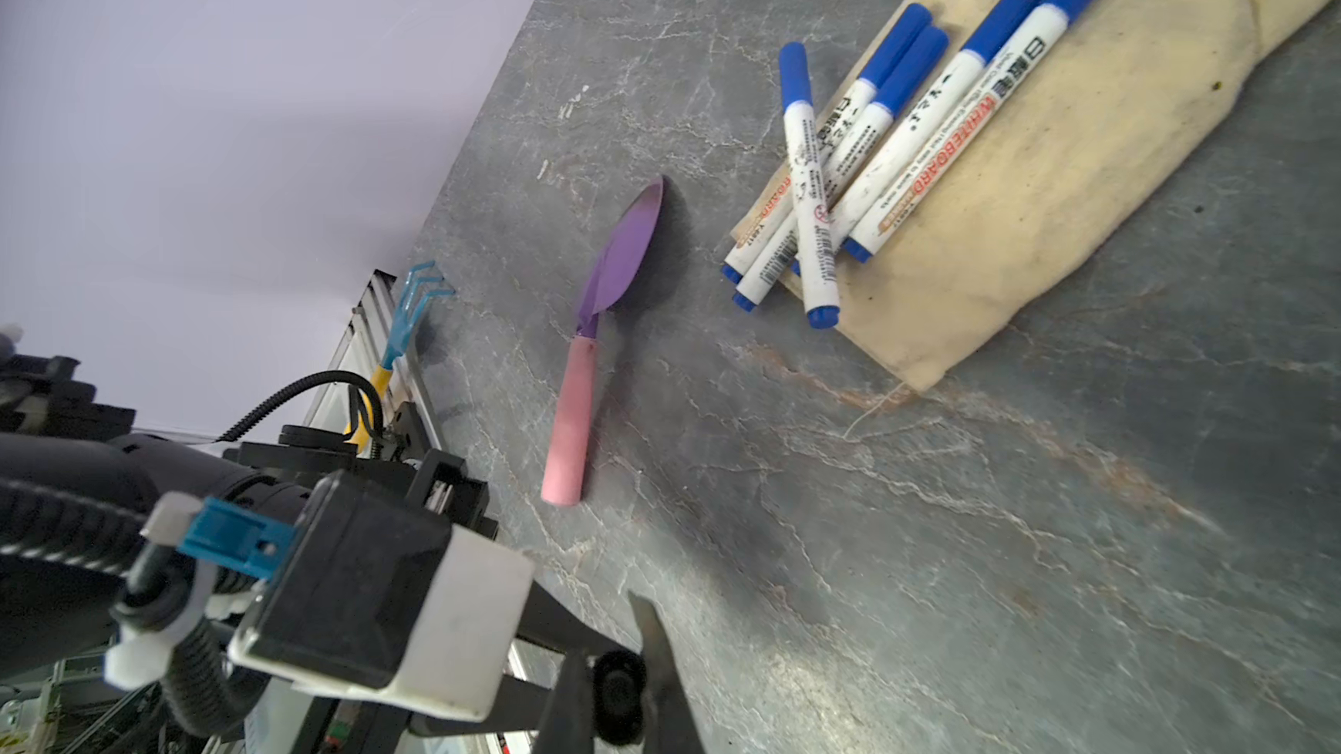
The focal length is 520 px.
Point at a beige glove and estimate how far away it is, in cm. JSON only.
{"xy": [1135, 86], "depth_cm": 18.0}
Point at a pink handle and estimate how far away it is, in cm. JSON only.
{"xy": [574, 401], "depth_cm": 32.4}
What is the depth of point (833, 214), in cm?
23.9
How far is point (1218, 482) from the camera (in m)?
0.158
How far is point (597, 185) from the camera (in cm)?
38.9
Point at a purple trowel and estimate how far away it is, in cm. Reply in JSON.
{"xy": [621, 257], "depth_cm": 31.7}
